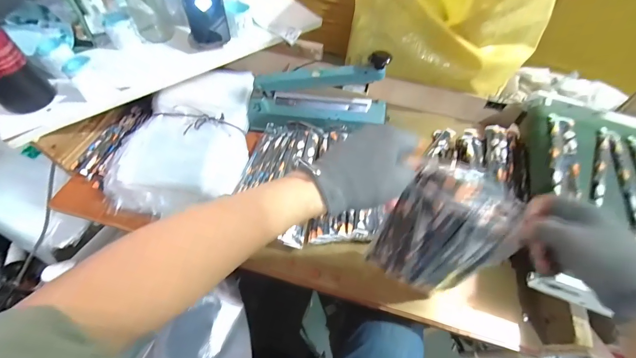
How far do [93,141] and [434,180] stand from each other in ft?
2.243

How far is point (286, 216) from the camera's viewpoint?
22.3 centimetres

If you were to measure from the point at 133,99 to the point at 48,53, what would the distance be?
0.161 meters

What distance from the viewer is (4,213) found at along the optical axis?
32.13 inches

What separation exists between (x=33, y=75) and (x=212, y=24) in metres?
0.332

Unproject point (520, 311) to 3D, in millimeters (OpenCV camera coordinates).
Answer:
(344, 225, 490)

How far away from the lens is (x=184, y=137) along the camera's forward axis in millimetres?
565

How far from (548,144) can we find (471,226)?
1.313 feet

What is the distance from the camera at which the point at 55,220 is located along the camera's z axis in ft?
2.443

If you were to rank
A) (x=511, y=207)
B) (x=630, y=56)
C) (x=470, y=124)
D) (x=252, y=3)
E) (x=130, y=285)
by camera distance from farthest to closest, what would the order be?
(x=630, y=56) → (x=252, y=3) → (x=470, y=124) → (x=511, y=207) → (x=130, y=285)

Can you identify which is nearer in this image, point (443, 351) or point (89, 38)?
point (89, 38)

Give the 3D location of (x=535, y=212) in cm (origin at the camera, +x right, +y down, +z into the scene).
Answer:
(22.9, 3.5, 30.3)

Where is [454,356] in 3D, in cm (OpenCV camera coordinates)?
(42.7, 55.4, 89.8)

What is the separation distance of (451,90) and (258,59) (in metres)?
0.479

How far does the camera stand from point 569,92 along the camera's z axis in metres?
0.882

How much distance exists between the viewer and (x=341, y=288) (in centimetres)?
48.9

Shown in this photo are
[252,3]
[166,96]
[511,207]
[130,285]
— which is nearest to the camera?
[130,285]

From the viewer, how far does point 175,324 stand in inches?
17.92

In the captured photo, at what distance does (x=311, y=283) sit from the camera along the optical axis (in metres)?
0.495

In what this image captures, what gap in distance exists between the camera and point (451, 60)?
2.016ft

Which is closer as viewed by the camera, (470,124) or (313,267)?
(313,267)

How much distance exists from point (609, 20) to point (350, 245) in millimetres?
1107

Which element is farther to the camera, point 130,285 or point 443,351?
point 443,351
